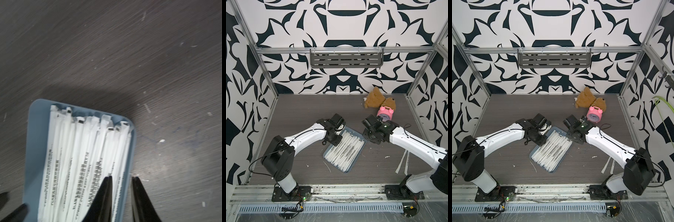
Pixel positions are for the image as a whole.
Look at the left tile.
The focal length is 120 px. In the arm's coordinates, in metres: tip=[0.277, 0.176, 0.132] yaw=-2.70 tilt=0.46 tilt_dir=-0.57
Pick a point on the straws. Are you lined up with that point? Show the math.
Straws: at (83, 153)
Where the gripper would land: (144, 137)
Error right in the picture ≈ -0.112 m
Error up in the picture ≈ -0.033 m
Picture right, in the arm's axes = (cos(yaw), sin(yaw)) = (cos(-2.70), sin(-2.70)) = (-0.904, -0.427)
Picture up, in the arm's axes = (-sin(yaw), cos(yaw)) = (0.427, -0.904)
Move = error right × picture right + error up × picture up = -0.112 × (-0.904, -0.427) + (-0.033) × (0.427, -0.904) = (0.087, 0.078) m
New position = tip + move = (0.277, 0.176) + (0.087, 0.078) = (0.364, 0.254) m
Length of the move = √(0.087² + 0.078²) = 0.117 m
Lined up (within 0.02 m)? 0.117 ≥ 0.02, so no
